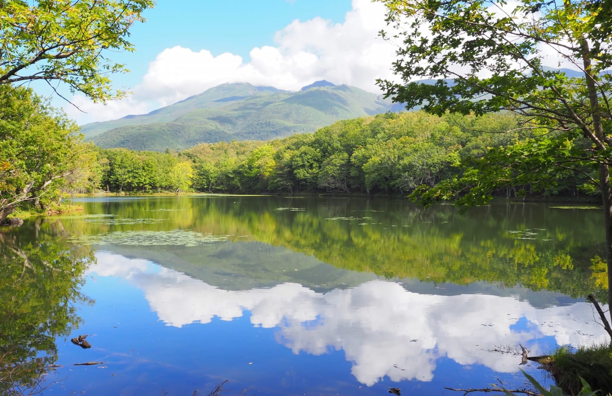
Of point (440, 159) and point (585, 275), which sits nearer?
point (585, 275)

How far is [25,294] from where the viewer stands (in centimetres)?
1115

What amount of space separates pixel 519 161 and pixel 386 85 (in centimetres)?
261

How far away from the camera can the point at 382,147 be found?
69062 mm

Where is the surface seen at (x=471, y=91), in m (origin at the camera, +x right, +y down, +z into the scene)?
(2.61, -1.67, 6.51)

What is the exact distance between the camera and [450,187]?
6.53m

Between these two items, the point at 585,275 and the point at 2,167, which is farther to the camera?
the point at 585,275

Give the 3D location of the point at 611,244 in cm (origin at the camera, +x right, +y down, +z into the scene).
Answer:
(436, 67, 588)

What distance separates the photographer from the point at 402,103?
802 centimetres

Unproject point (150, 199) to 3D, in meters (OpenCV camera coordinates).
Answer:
(-28.03, 0.34, 74.38)

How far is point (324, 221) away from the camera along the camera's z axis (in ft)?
103

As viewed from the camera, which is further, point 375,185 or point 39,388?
point 375,185

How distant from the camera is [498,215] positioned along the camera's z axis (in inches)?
1318

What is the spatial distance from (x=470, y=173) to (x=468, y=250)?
41.6ft

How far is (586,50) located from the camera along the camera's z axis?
5777mm

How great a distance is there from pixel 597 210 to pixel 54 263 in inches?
1572

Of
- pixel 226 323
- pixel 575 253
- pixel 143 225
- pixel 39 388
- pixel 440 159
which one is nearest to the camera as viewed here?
pixel 39 388

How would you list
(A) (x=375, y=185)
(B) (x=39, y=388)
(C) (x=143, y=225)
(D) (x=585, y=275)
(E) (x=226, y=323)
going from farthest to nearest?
(A) (x=375, y=185)
(C) (x=143, y=225)
(D) (x=585, y=275)
(E) (x=226, y=323)
(B) (x=39, y=388)

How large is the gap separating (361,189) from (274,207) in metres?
31.3

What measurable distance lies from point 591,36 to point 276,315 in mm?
7951

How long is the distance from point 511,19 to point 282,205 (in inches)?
1870

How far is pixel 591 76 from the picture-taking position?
18.9 feet

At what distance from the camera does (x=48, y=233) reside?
24.4m
